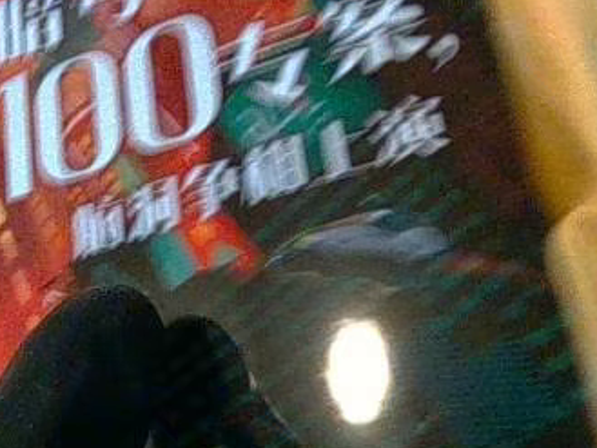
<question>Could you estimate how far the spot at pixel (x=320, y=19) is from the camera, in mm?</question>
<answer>115 millimetres</answer>
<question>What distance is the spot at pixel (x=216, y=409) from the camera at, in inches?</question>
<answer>4.0 inches</answer>
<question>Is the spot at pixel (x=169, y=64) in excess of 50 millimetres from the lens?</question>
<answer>yep</answer>
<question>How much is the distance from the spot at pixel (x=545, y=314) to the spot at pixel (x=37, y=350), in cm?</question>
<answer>6.0 centimetres</answer>
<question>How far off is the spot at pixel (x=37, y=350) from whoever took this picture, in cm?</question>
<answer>7.9 centimetres</answer>
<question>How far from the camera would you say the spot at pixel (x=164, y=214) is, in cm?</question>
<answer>11.5 centimetres</answer>
